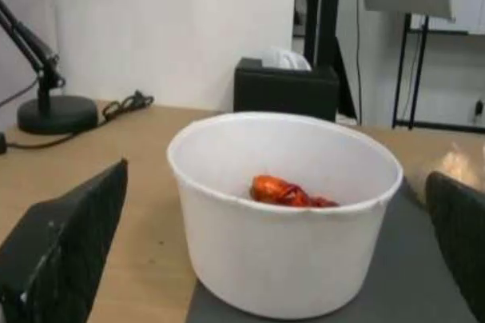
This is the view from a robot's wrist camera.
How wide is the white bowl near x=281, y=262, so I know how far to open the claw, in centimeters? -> 17.8 centimeters.
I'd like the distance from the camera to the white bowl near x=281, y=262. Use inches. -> 12.3 inches.
